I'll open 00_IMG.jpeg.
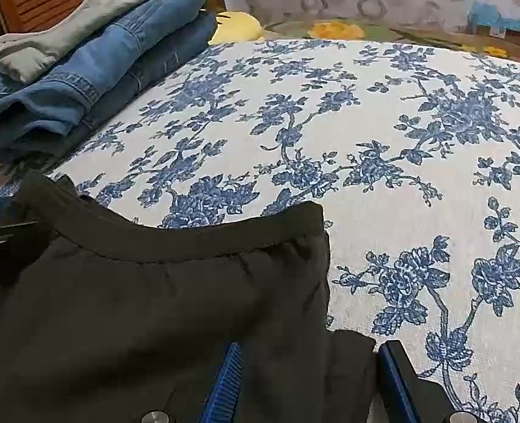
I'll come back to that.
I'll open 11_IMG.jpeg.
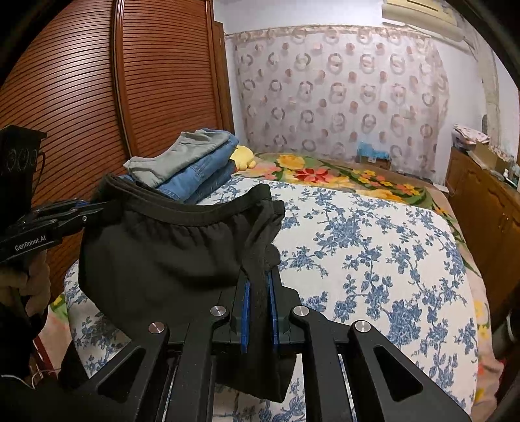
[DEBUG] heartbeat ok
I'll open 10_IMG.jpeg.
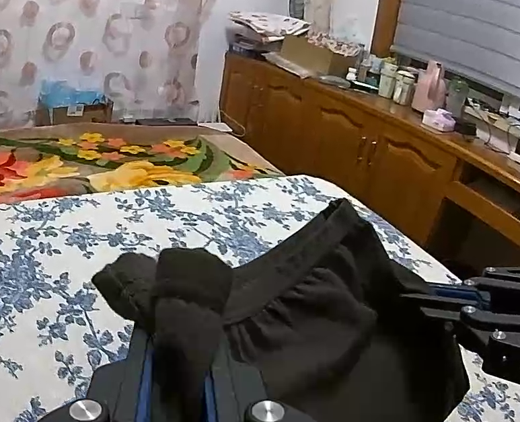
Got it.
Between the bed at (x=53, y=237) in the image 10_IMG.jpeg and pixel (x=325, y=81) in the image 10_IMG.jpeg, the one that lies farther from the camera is pixel (x=325, y=81) in the image 10_IMG.jpeg.
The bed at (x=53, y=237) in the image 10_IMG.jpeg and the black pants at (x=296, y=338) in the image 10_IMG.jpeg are 267 mm apart.
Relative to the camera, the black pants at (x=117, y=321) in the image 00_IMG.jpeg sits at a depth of 134 mm.
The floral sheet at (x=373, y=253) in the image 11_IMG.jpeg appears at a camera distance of 245 mm.
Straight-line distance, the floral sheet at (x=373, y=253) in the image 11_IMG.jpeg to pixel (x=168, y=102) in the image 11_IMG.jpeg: 1081 mm.
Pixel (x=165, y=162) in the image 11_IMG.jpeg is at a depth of 362 mm.
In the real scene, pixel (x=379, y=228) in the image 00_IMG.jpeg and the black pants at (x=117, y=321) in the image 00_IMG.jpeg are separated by 117 mm, point to point.
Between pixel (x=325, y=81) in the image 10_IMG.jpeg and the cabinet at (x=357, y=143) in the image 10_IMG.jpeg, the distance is 342 mm.
